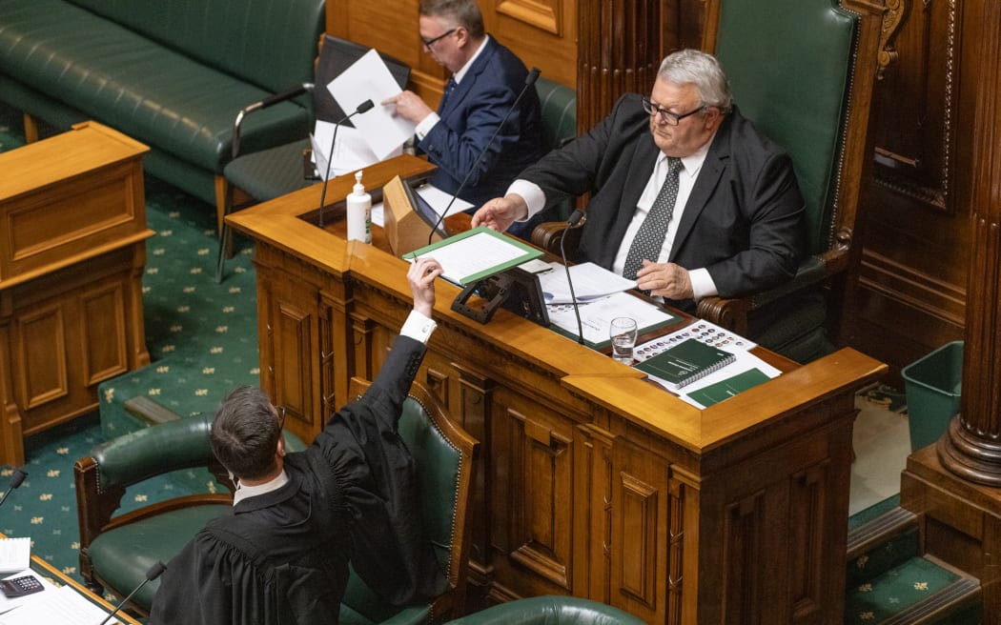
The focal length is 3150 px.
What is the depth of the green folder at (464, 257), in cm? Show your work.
Edges: (403, 258), (542, 253)
Real span parallel to the image plane ≈ 34.1 cm
Span in pixels = √((542 - 403)² + (258 - 253)²) = 139 px
Depth = focal length × real span / span in pixels = 3150 × 34.1 / 139 = 772.8 cm
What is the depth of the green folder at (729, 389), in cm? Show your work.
Edges: (694, 402), (765, 374)
Real span parallel to the image plane ≈ 17.9 cm
Span in pixels = √((765 - 694)² + (402 - 374)²) = 76 px
Depth = focal length × real span / span in pixels = 3150 × 17.9 / 76 = 741.9 cm
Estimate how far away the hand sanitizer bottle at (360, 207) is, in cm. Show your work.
Edges: (359, 171), (359, 241)
Real span parallel to the image plane ≈ 19.7 cm
Span in pixels = 241 - 171 = 70 px
Depth = focal length × real span / span in pixels = 3150 × 19.7 / 70 = 886.5 cm
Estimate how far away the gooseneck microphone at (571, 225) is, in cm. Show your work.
Edges: (577, 210), (578, 342)
Real span parallel to the image plane ≈ 32.1 cm
Span in pixels = √((578 - 577)² + (342 - 210)²) = 132 px
Depth = focal length × real span / span in pixels = 3150 × 32.1 / 132 = 766.0 cm
